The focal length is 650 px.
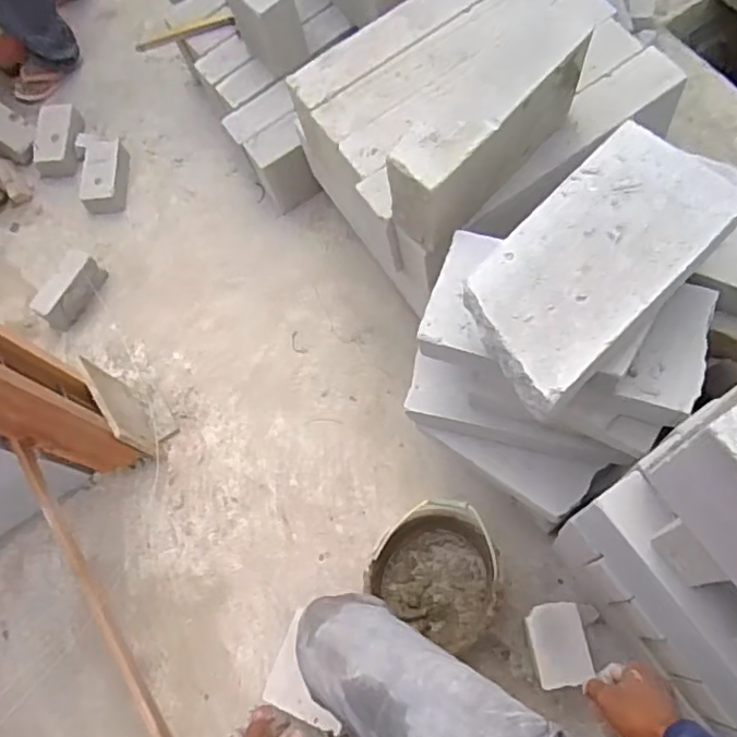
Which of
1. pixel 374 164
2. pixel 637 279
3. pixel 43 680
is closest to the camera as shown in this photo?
pixel 637 279

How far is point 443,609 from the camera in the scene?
1.264 meters

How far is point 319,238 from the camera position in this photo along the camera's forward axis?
170.6 cm

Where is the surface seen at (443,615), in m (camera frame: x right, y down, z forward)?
(0.148, 0.489, 1.261)

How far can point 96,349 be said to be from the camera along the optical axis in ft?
5.520

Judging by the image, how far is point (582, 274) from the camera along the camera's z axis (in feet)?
2.712

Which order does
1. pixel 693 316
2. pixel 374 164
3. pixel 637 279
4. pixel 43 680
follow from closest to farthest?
pixel 637 279 → pixel 693 316 → pixel 374 164 → pixel 43 680

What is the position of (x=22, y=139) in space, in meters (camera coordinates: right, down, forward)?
(-0.935, -0.617, 1.862)

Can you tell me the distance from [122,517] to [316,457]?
18.61 inches

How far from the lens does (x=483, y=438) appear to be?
3.791 ft

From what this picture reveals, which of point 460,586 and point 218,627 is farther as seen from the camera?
point 218,627

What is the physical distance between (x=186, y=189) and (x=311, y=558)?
102.8cm

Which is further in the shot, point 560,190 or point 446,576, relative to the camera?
point 446,576

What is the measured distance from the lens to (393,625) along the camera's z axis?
0.713 metres

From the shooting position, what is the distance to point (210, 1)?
176.2 cm

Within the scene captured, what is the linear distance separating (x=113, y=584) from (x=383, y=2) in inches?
56.07

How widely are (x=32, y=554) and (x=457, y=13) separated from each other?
148.1 cm

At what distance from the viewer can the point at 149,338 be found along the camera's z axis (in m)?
1.674

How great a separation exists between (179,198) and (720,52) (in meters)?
1.635

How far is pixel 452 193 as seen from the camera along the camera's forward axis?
39.36 inches

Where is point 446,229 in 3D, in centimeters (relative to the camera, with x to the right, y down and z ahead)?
(12.8, -22.4, 107.4)

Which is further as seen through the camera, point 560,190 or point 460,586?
point 460,586

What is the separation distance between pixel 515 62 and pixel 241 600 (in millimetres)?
1176
